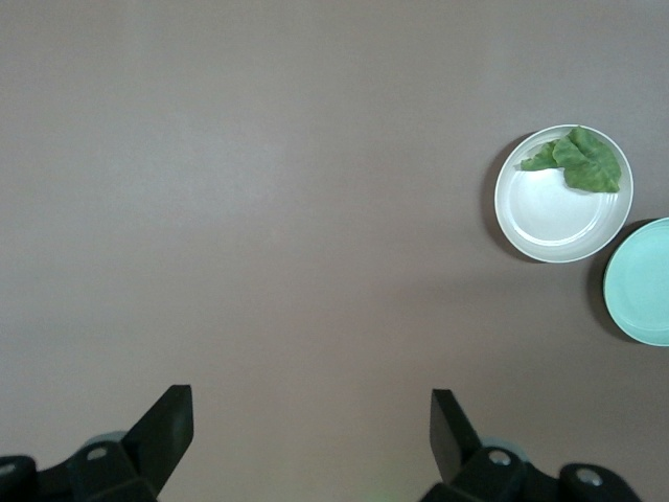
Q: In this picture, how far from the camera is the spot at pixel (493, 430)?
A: 662 millimetres.
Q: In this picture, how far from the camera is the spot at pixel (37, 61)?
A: 593 millimetres.
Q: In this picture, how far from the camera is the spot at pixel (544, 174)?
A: 594 millimetres.
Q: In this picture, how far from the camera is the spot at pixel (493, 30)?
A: 573 millimetres.
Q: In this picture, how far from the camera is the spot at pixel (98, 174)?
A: 616 millimetres.
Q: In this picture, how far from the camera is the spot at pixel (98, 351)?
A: 659 millimetres.
